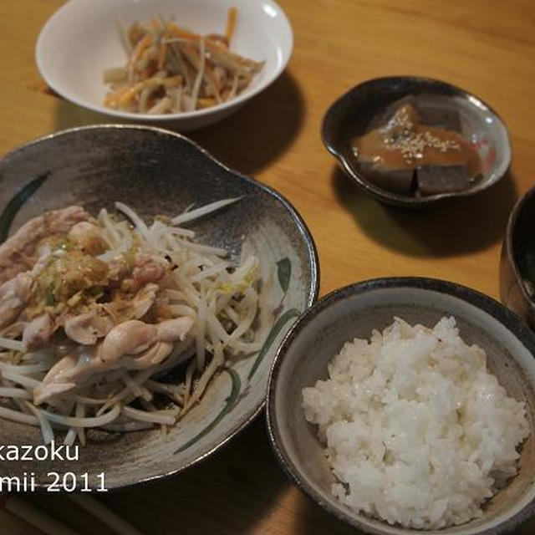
the dark ceramic bowl rim at (394, 196) range from camera	51 cm
lens-to-point (98, 37) distance	62 cm
Euclidean distance the dark ceramic bowl rim at (394, 196) to the cooked white rice at (416, 426)	15 cm
